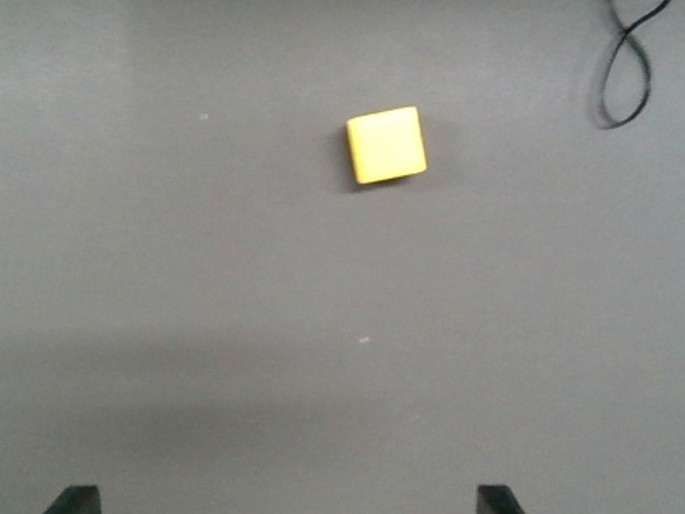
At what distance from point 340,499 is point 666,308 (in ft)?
1.108

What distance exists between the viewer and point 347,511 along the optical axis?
1.930ft

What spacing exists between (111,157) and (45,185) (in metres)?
0.063

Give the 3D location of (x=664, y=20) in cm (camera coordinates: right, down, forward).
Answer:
(26.0, -19.1, 53.1)

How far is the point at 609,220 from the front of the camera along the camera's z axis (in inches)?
21.79

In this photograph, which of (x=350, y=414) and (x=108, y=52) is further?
(x=350, y=414)

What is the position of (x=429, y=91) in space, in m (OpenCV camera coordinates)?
(0.072, -0.136, 0.535)

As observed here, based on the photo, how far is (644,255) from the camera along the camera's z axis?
0.559 meters

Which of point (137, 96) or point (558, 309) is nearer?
point (137, 96)

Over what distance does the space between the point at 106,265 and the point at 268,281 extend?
5.60 inches

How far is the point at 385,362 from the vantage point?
0.568 metres

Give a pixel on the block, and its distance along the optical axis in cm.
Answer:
(383,146), 49.1 cm

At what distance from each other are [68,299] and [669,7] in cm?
56.0

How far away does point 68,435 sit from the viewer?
57.2 cm

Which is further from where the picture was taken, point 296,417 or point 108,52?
point 296,417

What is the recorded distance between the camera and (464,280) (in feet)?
1.833

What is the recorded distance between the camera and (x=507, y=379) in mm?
572

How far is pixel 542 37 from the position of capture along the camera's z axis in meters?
0.531
